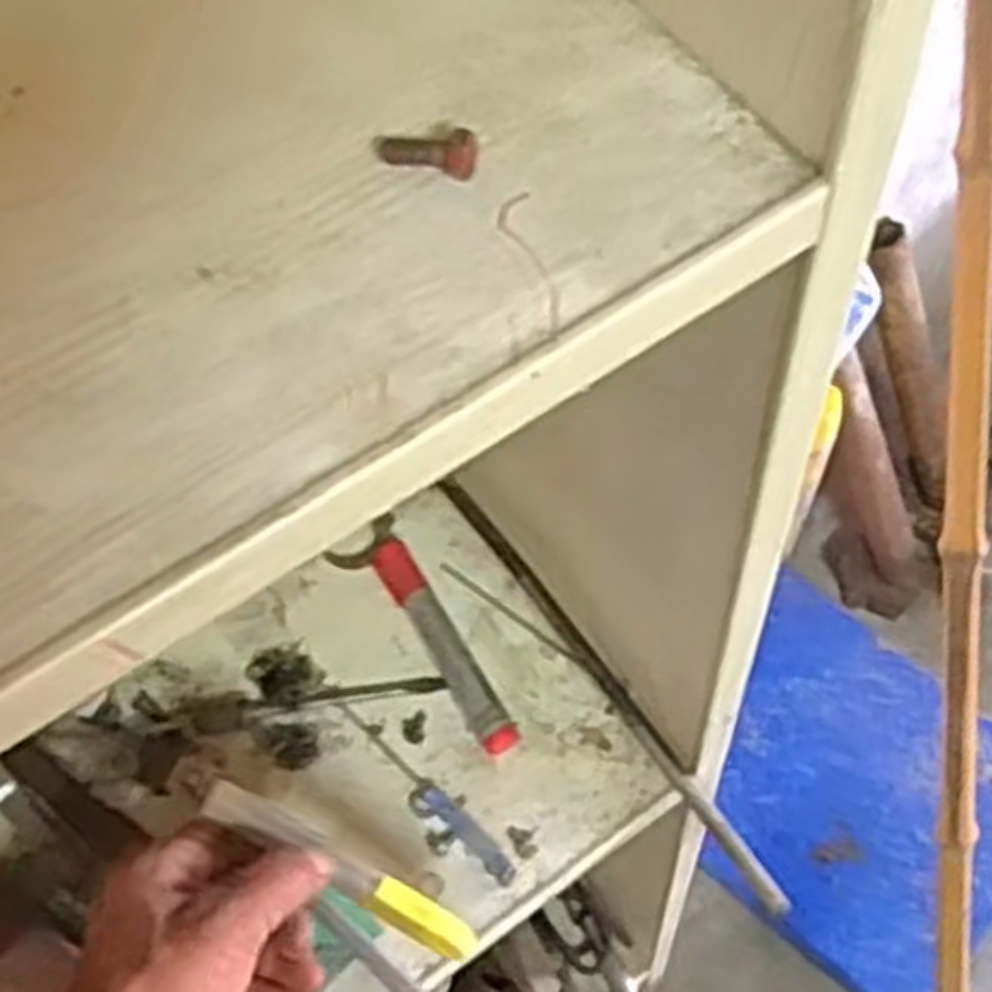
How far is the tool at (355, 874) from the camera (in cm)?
58.0
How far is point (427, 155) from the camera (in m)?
0.286
